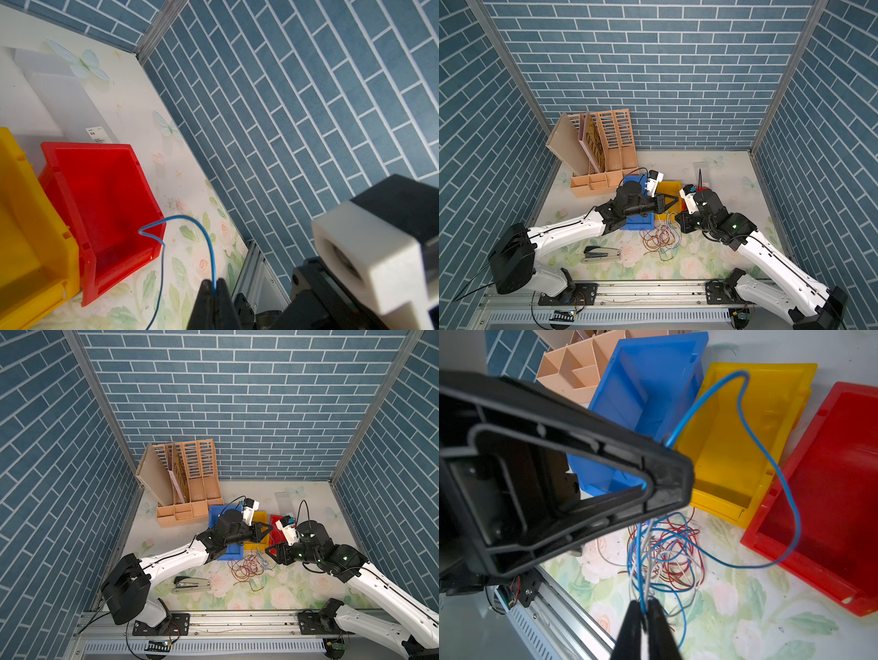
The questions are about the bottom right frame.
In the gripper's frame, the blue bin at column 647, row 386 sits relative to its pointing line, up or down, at eleven centimetres up.
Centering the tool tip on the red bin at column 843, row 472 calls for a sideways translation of twenty-five centimetres to the right.
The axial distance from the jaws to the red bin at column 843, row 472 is sixteen centimetres.
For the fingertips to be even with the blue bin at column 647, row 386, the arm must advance thirty-five centimetres.
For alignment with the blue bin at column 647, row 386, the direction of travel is right.
